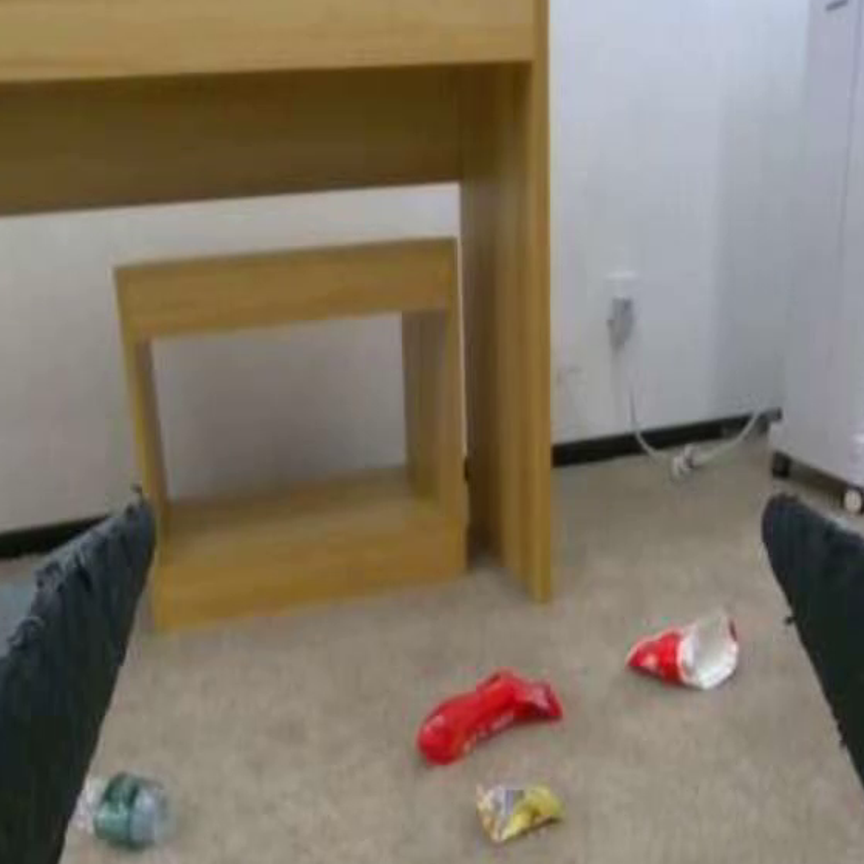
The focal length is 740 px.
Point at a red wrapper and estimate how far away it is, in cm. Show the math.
Pixel: (503, 702)
Edge pixels: (418, 739), (549, 687)
Size in the image = √((549 − 418)² + (739 − 687)²) = 141 px
Physical size ≈ 19.8 cm
Depth = focal length × physical size / size in the image = 740 × 19.8 / 141 = 103.9 cm
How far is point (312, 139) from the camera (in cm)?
140.9
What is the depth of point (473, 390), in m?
1.521
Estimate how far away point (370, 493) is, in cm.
160.9
